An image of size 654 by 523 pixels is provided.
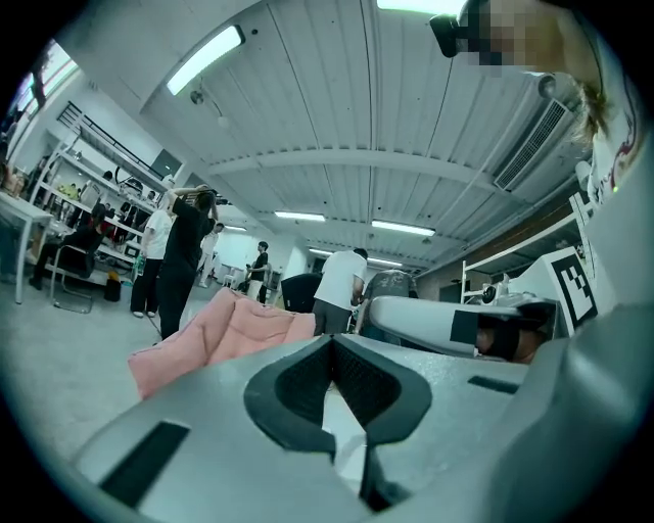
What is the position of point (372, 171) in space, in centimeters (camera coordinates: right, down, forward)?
(68.5, -138.9, 217.1)

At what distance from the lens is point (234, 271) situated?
17.198ft

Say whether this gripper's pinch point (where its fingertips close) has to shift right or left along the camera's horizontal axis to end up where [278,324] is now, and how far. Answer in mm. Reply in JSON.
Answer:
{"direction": "left", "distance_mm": 301}

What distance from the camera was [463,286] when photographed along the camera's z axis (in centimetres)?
212.1

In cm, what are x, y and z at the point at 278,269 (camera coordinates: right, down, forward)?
(-159.9, 28.3, 484.1)

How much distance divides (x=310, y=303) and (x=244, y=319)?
106.7cm

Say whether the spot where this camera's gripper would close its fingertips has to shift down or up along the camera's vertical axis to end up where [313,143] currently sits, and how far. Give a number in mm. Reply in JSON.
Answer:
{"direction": "up", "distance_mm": 1732}

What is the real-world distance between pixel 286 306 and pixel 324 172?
222.7 cm

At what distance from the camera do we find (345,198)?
3.072 meters

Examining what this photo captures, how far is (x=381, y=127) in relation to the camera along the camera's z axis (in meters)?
1.451

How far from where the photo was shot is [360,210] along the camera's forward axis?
11.078 ft

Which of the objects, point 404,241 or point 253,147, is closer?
point 253,147

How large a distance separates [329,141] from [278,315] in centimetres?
221.0

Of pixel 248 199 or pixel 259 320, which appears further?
pixel 248 199

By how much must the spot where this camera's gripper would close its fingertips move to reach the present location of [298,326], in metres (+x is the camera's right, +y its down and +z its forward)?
(-0.179, 0.331, 0.743)

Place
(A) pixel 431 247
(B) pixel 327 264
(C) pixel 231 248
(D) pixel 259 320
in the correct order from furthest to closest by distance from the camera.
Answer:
(C) pixel 231 248 → (A) pixel 431 247 → (B) pixel 327 264 → (D) pixel 259 320

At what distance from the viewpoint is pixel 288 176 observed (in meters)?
2.748

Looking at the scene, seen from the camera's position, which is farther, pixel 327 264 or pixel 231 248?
pixel 231 248

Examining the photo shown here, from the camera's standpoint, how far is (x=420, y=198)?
7.971 feet

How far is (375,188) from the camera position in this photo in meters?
2.549

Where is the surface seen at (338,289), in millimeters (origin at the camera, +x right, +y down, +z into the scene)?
(101, 285, 1490)

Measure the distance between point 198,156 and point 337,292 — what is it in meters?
3.920

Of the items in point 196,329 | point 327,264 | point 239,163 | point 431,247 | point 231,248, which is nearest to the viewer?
point 196,329

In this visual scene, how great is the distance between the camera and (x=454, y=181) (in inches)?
71.18

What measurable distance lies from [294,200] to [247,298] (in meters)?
3.172

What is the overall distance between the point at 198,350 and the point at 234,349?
195 mm

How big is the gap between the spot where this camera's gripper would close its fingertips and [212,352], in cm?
92.1
